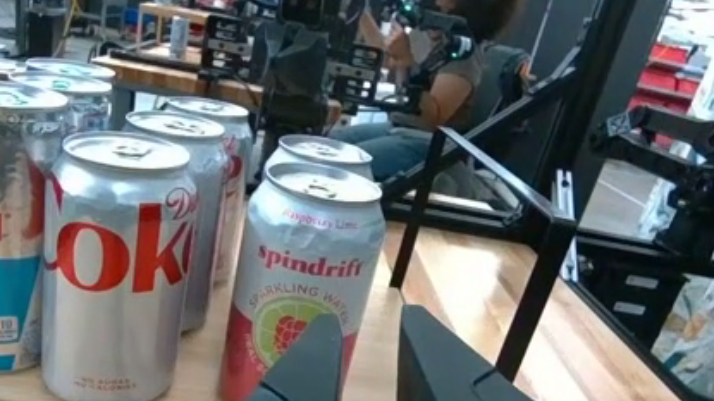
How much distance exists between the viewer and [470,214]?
0.843 meters

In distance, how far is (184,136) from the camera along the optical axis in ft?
0.940

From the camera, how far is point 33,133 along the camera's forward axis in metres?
0.231

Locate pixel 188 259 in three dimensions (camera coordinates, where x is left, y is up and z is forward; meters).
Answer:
(0.083, -0.029, 0.266)

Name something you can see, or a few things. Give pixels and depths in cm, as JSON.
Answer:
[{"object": "Spindrift can", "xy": [300, 283], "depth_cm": 25.3}]

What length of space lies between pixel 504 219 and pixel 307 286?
0.638 m

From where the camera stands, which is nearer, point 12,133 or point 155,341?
point 12,133

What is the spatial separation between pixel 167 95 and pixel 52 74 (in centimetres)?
150.3

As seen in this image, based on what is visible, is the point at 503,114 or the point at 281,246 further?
the point at 503,114

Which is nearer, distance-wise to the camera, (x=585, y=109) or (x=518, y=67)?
(x=585, y=109)

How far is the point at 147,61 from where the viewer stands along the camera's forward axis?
180.9 centimetres

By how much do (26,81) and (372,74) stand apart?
1.166 feet

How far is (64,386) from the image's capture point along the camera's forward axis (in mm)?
251

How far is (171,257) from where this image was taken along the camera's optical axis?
0.812 feet

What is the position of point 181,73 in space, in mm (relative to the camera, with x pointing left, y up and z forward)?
(560, 403, 1753)

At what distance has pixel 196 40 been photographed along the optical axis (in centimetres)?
208.9

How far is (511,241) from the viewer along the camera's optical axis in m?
0.812

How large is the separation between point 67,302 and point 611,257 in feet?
2.495
